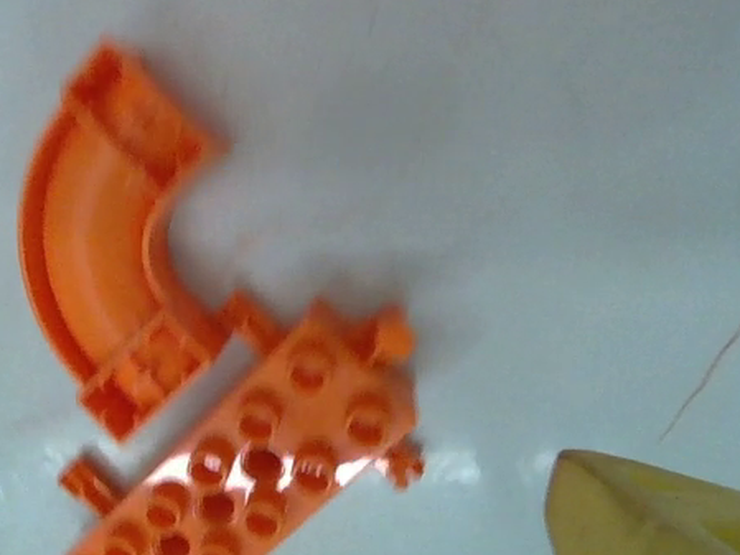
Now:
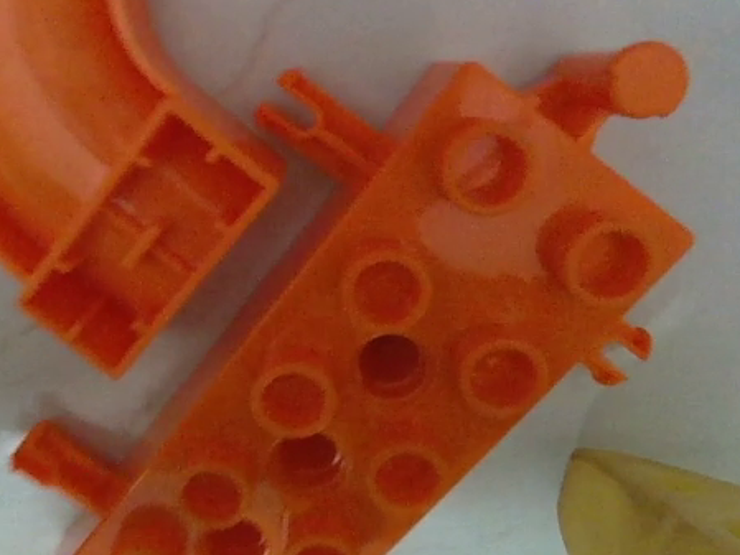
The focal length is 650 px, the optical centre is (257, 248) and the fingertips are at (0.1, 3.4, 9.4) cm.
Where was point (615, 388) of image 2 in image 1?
[400, 493]
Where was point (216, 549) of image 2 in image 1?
[162, 548]
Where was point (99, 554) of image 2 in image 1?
[99, 541]
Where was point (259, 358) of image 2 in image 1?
[195, 448]
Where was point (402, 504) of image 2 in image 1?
[259, 540]
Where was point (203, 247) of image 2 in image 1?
[174, 384]
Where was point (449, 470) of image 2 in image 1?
[283, 526]
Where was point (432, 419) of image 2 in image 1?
[277, 496]
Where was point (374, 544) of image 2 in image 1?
out of view
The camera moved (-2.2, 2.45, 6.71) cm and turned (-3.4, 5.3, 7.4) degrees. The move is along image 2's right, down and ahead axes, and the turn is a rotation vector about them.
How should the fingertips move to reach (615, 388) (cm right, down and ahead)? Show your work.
Match in image 1: (400, 493)
Lens distortion: small
Corrected for the turn = (400, 493) rotated by (3.4, -5.3, -7.4) degrees = (363, 430)
Disparity in x = 363 − 615 = -252 px
Pixels from centre = 363 − 257 = 106 px
Depth = (focal length × move right − pixels from centre × move ahead) ÷ disparity = (650 × (-2.2) − 106 × 6.71) ÷ (-252) = (-1430 − 711.26) ÷ (-252) = -2141.26 ÷ (-252) = 8.5 cm
Right of the camera = (x − centre x) × depth ÷ focal length = (615 − 257) × 8.5 ÷ 650 = 4.7 cm
Down from the camera = (y − centre y) × depth ÷ focal length = (388 − 248) × 8.5 ÷ 650 = 1.8 cm
Offset = (right, down, depth) − fingertips = (4.7, 1.8, 8.5) − (0.1, 3.4, 9.4) = (4.6, -1.6, -0.9) cm
Would closing now pinch that exact spot? maybe
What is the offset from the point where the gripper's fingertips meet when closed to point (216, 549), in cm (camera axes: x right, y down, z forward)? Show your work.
Match in image 1: (162, 548)
Lens distortion: small
Corrected for the turn = (162, 548) rotated by (3.4, -5.3, -7.4) degrees = (140, 520)
Disparity in x = 140 − 216 = -76 px
Pixels from centre = 140 − 257 = -117 px
Depth = (focal length × move right − pixels from centre × move ahead) ÷ disparity = (650 × (-2.2) − (-117) × 6.71) ÷ (-76) = (-1430 − (-785.07)) ÷ (-76) = -644.93 ÷ (-76) = 8.5 cm
Right of the camera = (x − centre x) × depth ÷ focal length = (216 − 257) × 8.5 ÷ 650 = -0.5 cm
Down from the camera = (y − centre y) × depth ÷ focal length = (549 − 248) × 8.5 ÷ 650 = 3.9 cm
Offset = (right, down, depth) − fingertips = (-0.5, 3.9, 8.5) − (0.1, 3.4, 9.4) = (-0.6, 0.5, -0.9) cm
Would closing now pinch that exact spot? yes
